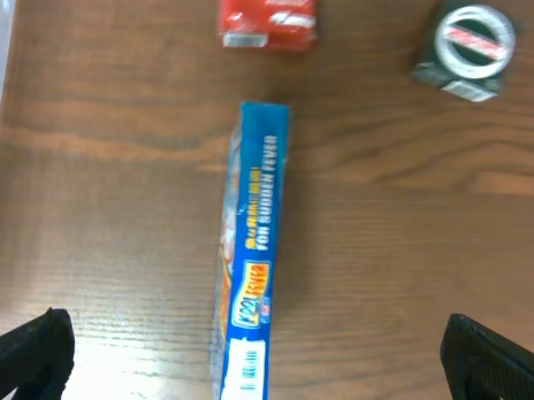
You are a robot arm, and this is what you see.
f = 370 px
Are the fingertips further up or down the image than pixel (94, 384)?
up
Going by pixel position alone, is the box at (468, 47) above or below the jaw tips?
above
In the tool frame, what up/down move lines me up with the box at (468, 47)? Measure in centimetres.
up by 6.3 cm
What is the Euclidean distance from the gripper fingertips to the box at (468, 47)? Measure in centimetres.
29.2 cm
